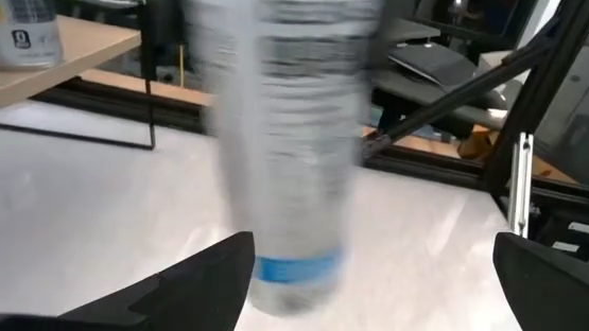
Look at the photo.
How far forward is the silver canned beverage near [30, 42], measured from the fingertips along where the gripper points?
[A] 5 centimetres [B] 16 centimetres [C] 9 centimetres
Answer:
B
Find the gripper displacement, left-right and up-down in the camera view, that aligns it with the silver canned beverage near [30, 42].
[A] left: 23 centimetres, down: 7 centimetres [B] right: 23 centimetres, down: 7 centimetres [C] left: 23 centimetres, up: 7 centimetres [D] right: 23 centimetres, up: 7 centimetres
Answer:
C
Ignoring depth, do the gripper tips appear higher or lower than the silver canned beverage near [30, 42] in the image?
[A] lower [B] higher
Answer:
A
